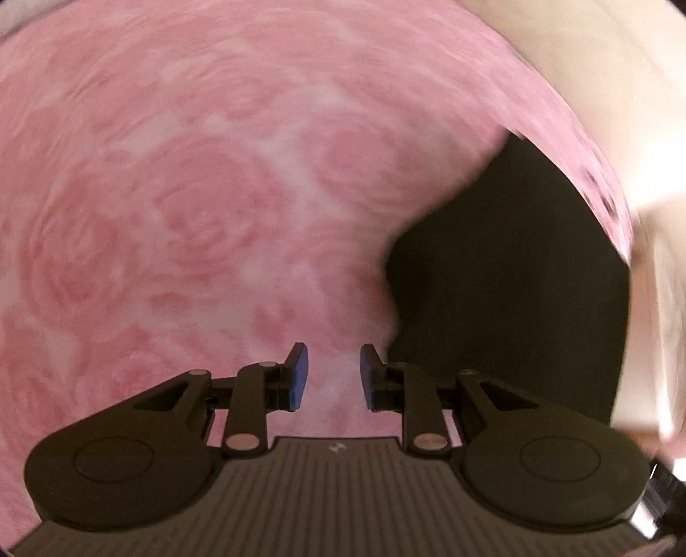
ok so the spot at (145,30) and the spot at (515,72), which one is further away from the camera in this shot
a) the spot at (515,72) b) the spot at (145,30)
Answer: a)
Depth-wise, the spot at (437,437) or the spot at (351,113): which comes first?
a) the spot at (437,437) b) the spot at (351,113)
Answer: a)
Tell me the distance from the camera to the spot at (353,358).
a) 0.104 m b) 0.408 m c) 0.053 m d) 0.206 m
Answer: d)
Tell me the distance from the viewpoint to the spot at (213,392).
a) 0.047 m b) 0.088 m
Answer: b)
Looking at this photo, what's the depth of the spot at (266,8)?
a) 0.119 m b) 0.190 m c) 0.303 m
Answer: c)
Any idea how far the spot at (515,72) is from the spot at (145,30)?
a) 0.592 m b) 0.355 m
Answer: a)
